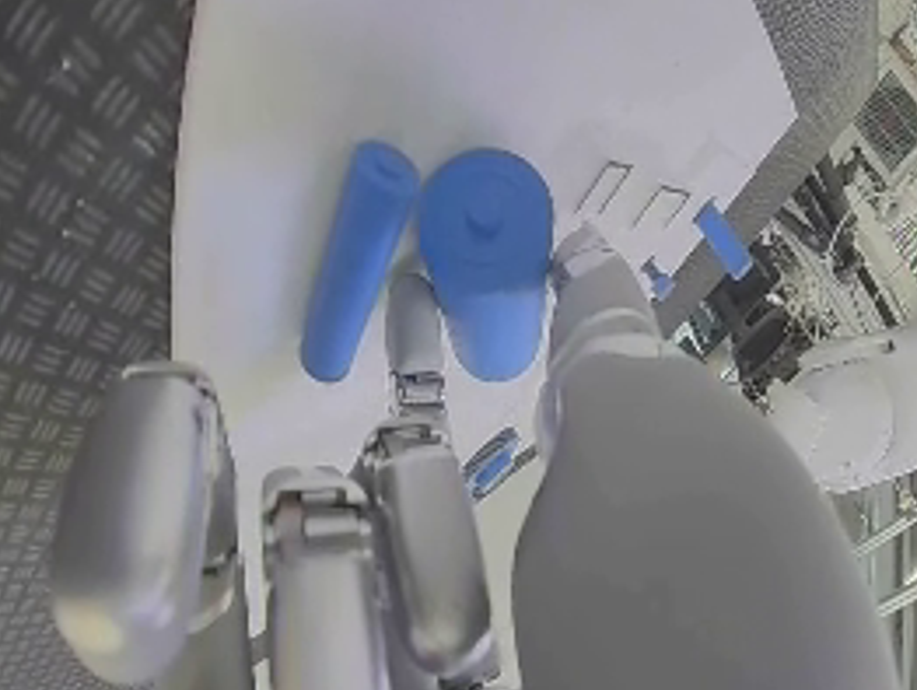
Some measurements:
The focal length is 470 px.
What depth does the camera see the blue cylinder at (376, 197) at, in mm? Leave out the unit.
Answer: 90
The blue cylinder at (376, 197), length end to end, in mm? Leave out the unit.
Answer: 53
